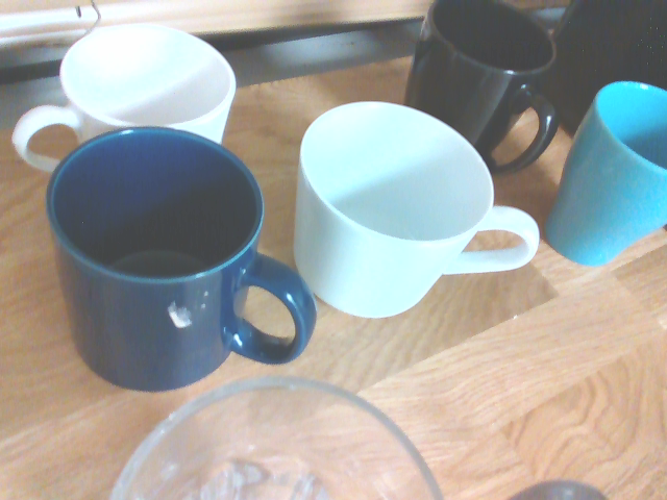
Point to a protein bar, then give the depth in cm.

protein bar not visible

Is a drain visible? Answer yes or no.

no

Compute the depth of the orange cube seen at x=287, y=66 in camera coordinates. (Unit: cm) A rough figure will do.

not found

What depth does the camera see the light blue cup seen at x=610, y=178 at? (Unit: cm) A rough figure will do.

about 37 cm

